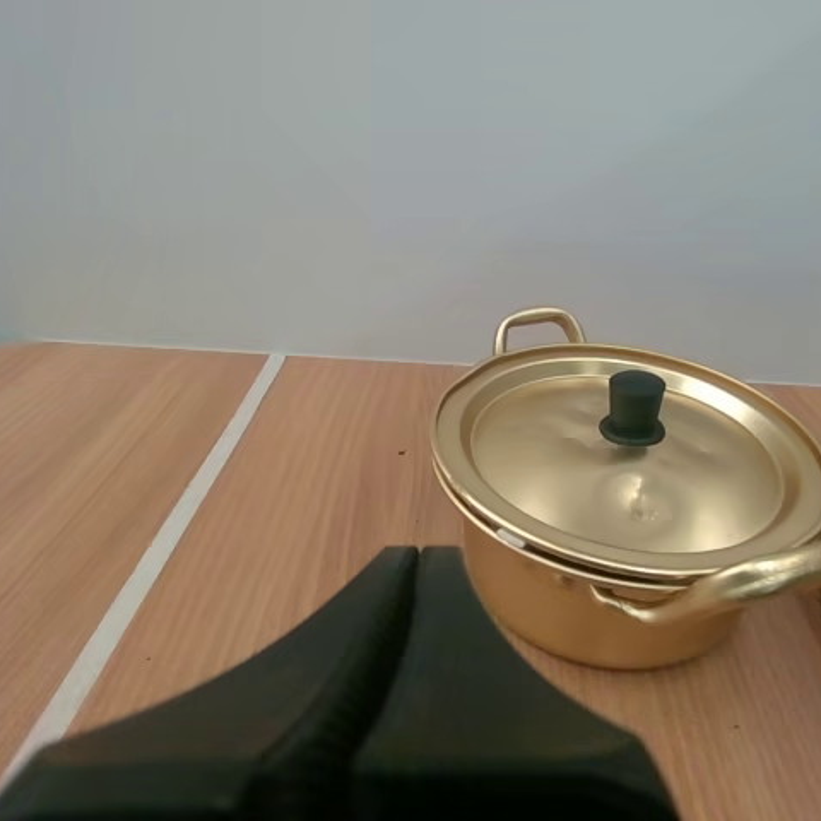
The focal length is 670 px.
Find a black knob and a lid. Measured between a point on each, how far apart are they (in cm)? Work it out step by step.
Black knob: at (635, 426), depth ~ 27.9 cm
Lid: at (638, 462), depth ~ 27.0 cm
Offset in the image plane ~ 1.4 cm
Depth offset = 27.9 - 27.0 = 0.9 cm
Total distance = sqrt(offset in the image plane**2 + depth offset**2) = sqrt(1.4**2 + 0.9**2) = 1.7 cm
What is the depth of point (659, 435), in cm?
28.2
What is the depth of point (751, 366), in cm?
50.0
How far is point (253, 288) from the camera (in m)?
0.474
